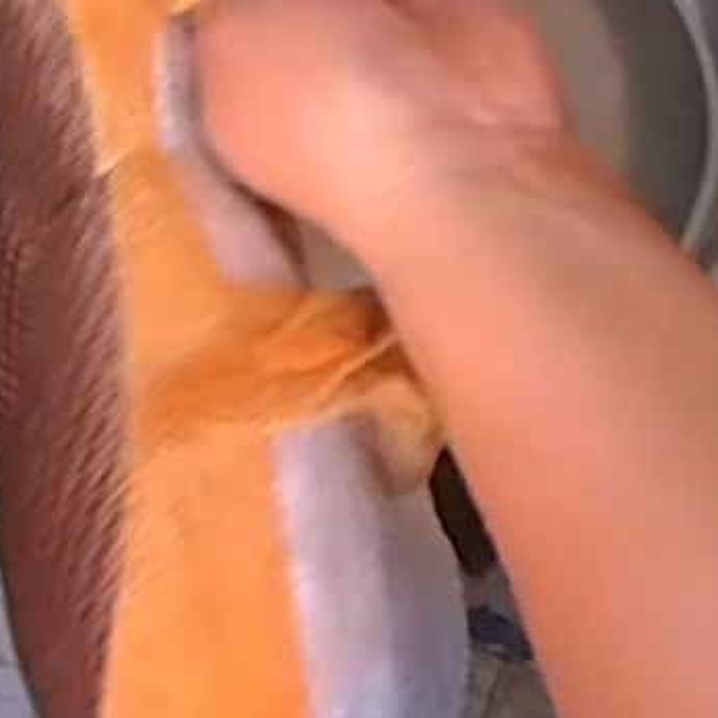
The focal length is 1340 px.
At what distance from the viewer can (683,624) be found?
236 millimetres

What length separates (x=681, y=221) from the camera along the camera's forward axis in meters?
0.747

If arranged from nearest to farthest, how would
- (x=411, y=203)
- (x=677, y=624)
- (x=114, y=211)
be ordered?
(x=677, y=624), (x=411, y=203), (x=114, y=211)

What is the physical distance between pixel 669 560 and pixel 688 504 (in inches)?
0.40

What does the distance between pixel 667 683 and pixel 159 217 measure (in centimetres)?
14.0

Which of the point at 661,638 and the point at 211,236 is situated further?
the point at 211,236

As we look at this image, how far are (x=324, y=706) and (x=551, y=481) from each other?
7.2 cm

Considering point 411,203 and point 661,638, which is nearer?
point 661,638

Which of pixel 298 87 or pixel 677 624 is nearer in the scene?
pixel 677 624

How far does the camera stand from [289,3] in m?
0.277

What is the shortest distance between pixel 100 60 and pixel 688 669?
18.0 cm

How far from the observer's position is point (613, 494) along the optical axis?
24.4 centimetres

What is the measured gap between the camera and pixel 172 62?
31.1cm

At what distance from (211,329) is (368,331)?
3.8cm

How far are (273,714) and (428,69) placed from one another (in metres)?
0.135

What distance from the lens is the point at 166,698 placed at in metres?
0.273

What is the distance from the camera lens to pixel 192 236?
29.3cm

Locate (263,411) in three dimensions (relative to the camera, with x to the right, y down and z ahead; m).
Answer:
(-0.020, 0.011, 0.281)

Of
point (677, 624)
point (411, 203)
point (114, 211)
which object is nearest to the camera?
point (677, 624)

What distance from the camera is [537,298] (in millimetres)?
255

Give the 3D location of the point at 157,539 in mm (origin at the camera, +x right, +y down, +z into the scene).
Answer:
(-40, 36, 269)

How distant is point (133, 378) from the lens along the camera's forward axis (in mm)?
276

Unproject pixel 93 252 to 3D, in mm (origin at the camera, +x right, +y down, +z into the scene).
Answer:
(-58, -23, 291)
